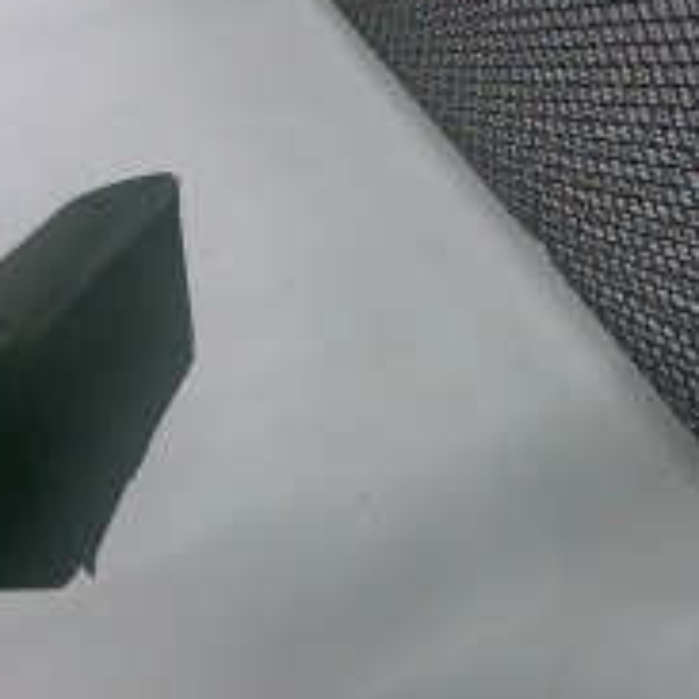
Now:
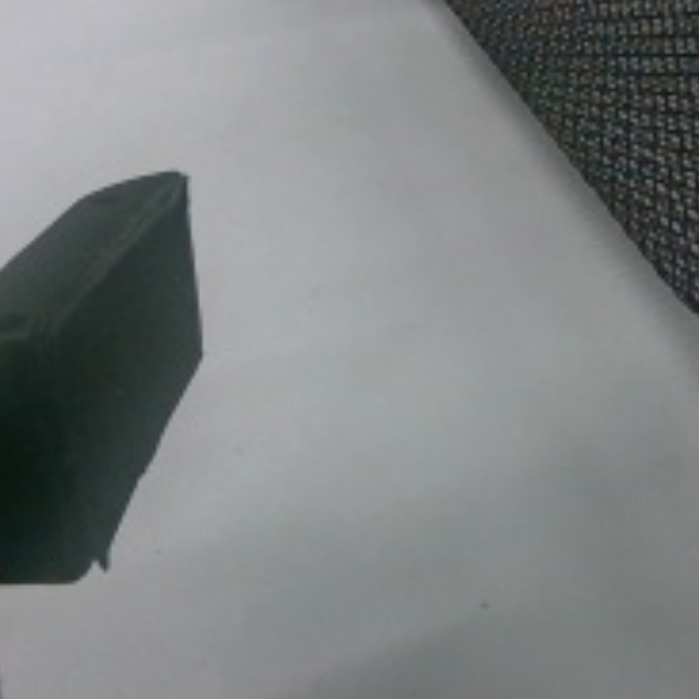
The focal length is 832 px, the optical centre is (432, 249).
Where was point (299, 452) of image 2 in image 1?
[203, 396]
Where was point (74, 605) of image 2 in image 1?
hidden
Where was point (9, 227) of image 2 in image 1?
out of view
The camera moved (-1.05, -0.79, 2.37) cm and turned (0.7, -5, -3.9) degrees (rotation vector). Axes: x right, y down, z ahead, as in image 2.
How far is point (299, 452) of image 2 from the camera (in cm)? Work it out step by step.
In image 1: (203, 396)
Lens distortion: small
Corrected for the turn = (203, 396) rotated by (-0.7, 5, 3.9) degrees = (269, 390)
Parallax in y = 390 - 452 = -62 px
Pixels from centre = 390 - 249 = 141 px
Depth = (focal length * move down - pixels from centre * move ahead) / parallax = (832 * (-0.79) - 141 * 2.37) / (-62) = (-657.28 - 334.17) / (-62) = -991.45 / (-62) = 16.0 cm
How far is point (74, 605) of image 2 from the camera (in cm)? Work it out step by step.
In image 1: hidden, so can't triangulate
Depth by eye: about 13.9 cm
